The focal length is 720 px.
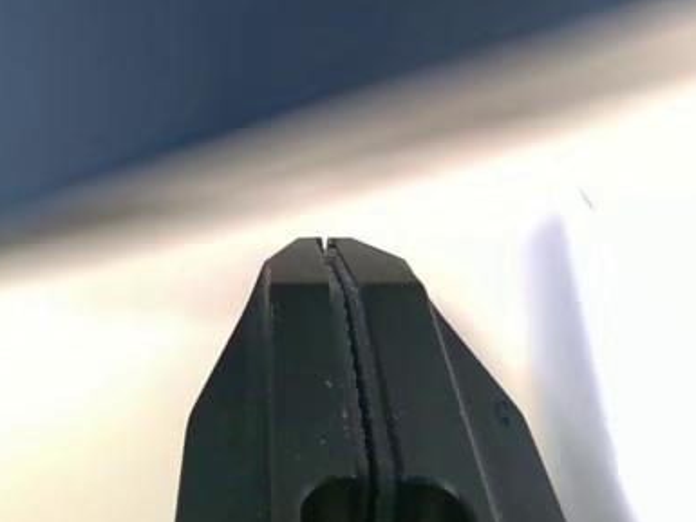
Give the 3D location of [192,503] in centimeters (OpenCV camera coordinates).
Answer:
(-1.2, 1.9, 5.7)

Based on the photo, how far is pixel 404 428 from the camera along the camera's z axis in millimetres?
63

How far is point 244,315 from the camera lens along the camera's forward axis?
0.246ft

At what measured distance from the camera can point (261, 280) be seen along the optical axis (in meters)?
0.079

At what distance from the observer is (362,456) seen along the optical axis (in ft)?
0.199

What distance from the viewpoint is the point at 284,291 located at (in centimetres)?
7.5

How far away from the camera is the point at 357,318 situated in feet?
0.241

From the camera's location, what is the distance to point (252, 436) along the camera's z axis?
0.061 metres

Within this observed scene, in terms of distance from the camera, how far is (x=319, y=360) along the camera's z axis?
0.222ft

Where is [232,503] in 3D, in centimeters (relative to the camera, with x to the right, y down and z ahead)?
(-0.9, 1.9, 5.7)

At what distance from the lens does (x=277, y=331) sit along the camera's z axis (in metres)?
0.070

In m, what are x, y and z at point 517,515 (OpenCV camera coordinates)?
(0.013, 0.020, 0.060)
